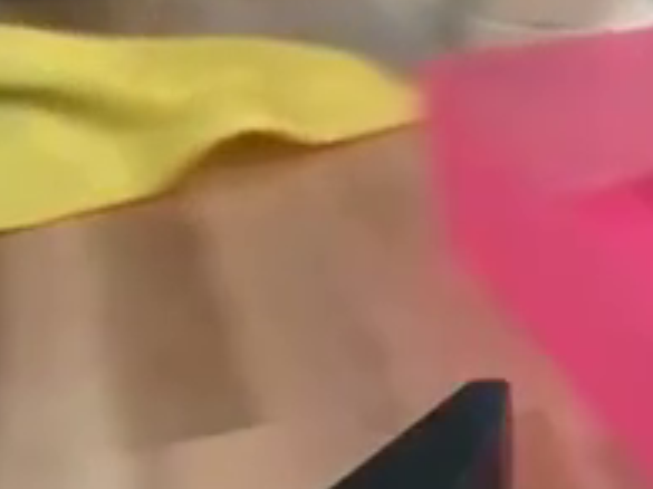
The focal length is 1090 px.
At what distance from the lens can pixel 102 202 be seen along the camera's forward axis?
0.464 m

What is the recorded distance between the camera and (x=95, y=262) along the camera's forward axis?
0.428 meters

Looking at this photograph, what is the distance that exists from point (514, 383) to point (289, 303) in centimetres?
9.0

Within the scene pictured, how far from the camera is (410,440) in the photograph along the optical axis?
0.296 feet

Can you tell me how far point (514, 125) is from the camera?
1.423ft

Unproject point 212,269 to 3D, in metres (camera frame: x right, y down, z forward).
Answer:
(-0.039, 0.009, 0.420)

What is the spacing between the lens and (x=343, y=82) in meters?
0.534

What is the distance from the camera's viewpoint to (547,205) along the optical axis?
0.330 metres

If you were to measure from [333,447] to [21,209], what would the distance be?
18.8 centimetres

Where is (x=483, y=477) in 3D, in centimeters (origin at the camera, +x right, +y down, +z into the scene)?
(1.3, 1.8, 8.5)

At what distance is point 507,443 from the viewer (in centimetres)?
9.5

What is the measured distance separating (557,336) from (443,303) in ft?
0.177

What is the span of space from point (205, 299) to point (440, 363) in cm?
9.1

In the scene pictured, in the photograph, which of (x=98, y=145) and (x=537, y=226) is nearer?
(x=537, y=226)

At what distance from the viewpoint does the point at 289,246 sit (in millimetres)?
435

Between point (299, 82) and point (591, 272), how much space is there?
0.249m

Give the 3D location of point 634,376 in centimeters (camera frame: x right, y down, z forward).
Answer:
(9.0, 3.9, 30.9)

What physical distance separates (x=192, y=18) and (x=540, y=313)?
1.192 ft

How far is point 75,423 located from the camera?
1.147ft
